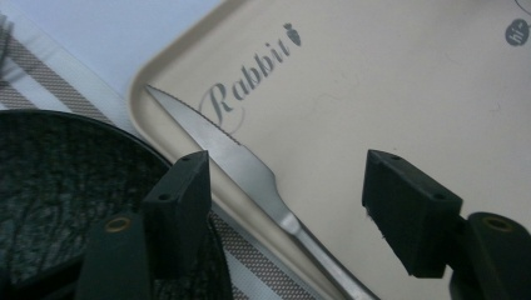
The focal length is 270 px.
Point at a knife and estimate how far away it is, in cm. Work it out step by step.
Location: (242, 165)
Edges: (253, 200), (275, 179)
Size in the image = sqrt((275 - 253)^2 + (200 - 179)^2) = 30 px
Physical size: about 1.8 cm
Depth = focal length * physical size / size in the image = 270 * 1.8 / 30 = 16.2 cm
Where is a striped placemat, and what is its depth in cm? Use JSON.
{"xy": [49, 83], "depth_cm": 17.2}
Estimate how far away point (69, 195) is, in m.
0.145
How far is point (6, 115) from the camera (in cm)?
13.8
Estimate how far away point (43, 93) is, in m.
0.169
